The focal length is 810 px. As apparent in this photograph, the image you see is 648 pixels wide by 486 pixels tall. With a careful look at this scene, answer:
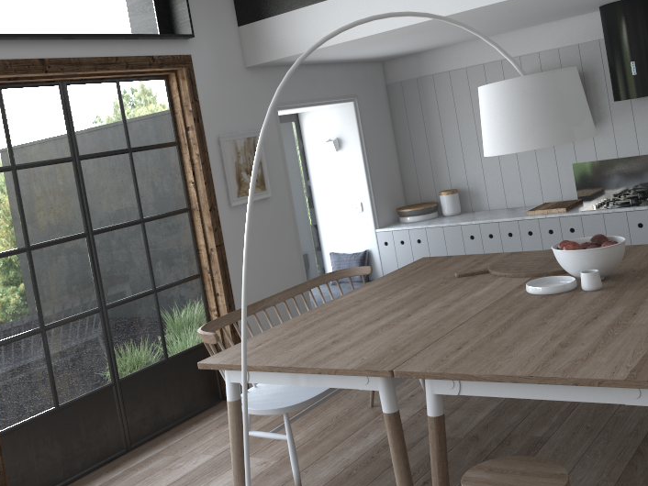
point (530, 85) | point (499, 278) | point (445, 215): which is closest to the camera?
point (530, 85)

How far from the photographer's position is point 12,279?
4130 mm

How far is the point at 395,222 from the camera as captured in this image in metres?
7.04

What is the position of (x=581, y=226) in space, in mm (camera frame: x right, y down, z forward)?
(1807, -119, 5819)

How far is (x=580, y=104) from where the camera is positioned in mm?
3195

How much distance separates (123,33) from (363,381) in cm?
285

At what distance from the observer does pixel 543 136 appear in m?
3.15

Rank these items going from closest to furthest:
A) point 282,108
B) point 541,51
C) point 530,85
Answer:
point 530,85
point 282,108
point 541,51

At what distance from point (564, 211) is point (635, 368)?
11.8ft

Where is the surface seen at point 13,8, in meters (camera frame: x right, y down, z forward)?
(-1.66, -1.25, 4.17)

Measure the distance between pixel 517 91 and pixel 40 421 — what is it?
2892 millimetres

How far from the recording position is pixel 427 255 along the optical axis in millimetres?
6550

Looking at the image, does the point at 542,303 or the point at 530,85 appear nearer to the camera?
the point at 530,85

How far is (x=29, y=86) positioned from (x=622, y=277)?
123 inches

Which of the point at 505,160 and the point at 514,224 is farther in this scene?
the point at 505,160

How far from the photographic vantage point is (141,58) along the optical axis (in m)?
4.73

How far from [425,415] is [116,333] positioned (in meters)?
1.79

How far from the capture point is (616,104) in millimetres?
6052

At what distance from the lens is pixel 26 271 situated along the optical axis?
13.8 ft

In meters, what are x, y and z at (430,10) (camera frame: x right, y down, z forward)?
(0.62, -1.36, 4.68)

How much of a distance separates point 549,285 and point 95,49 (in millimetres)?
2733

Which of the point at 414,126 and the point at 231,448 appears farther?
the point at 414,126

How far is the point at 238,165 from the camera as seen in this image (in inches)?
211
